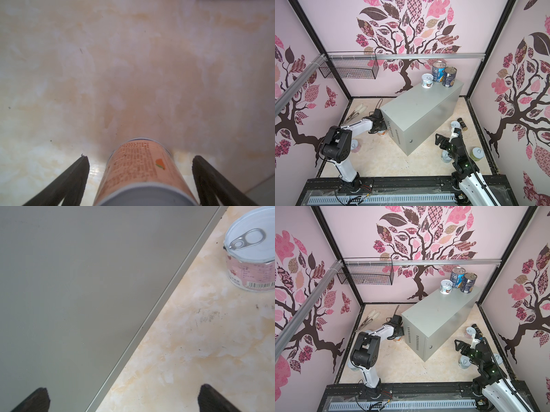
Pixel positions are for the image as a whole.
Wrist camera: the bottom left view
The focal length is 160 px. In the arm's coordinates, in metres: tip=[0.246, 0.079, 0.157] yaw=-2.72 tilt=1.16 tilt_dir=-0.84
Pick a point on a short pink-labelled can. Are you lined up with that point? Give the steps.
Short pink-labelled can: pixel (265, 245)
Where the gripper would land if lowered straight down: (187, 405)
Gap right in the image ≈ 0.129 m
Gap up in the image ≈ 0.132 m
Image right, in the arm's axes = (cos(yaw), sin(yaw)) = (cos(-2.72), sin(-2.72)) = (-0.912, -0.409)
Image up, in the arm's axes = (-sin(yaw), cos(yaw)) = (0.409, -0.912)
Move = gap right × image right + gap up × image up = 0.129 × (-0.912, -0.409) + 0.132 × (0.409, -0.912) = (-0.064, -0.173) m
Target = tip + move = (0.246, 0.079) + (-0.064, -0.173) = (0.182, -0.094) m
Length of the move = √((-0.064)² + (-0.173)²) = 0.184 m
Lined up (within 0.02 m)? 0.184 ≥ 0.02, so no
